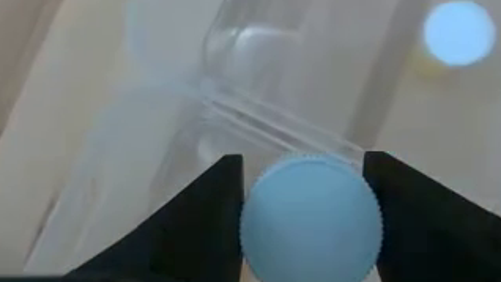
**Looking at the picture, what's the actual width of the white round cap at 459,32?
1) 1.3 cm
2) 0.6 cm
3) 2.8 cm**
3

